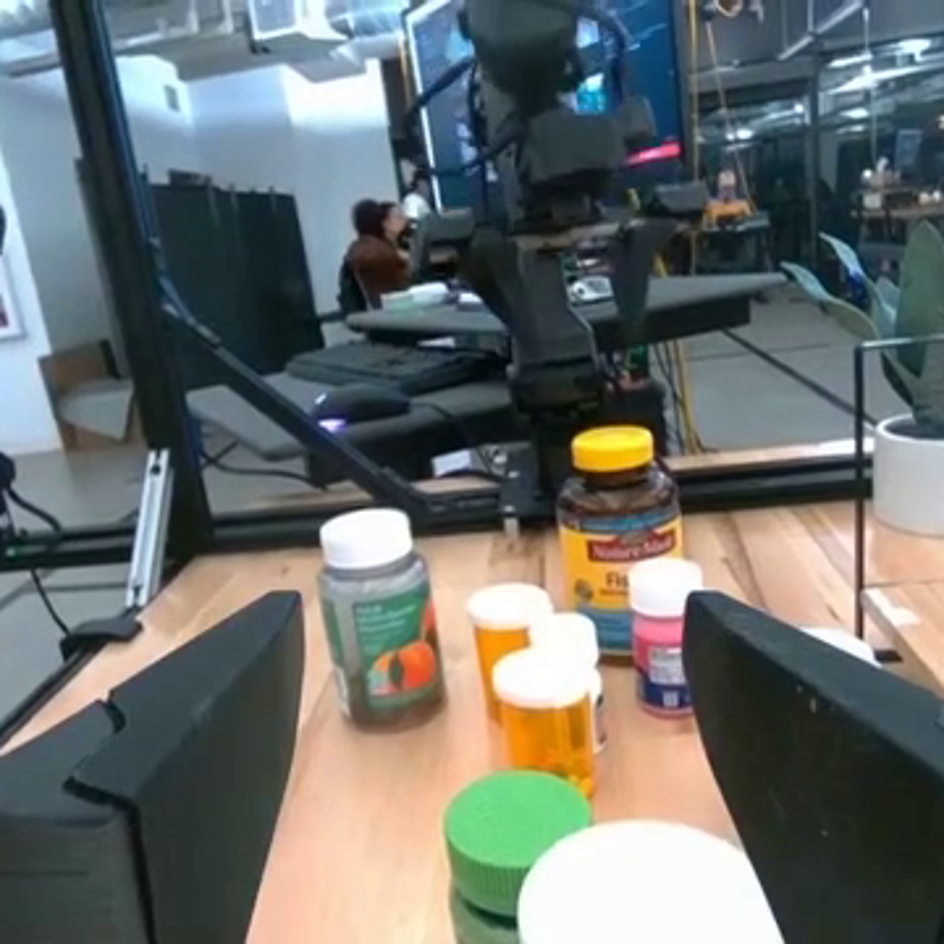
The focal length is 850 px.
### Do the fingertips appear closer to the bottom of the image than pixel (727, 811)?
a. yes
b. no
b

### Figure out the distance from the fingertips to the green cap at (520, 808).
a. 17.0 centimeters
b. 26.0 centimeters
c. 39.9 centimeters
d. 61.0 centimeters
a

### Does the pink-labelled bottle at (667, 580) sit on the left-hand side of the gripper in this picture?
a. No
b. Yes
a

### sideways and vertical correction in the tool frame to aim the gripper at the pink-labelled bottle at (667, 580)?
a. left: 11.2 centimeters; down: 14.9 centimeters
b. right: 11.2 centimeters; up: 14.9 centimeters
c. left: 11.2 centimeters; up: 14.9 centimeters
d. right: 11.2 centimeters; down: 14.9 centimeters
d

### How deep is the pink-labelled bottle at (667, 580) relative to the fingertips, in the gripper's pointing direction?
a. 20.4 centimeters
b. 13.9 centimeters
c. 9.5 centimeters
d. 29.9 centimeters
d

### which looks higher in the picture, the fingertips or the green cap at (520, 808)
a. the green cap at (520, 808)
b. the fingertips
b

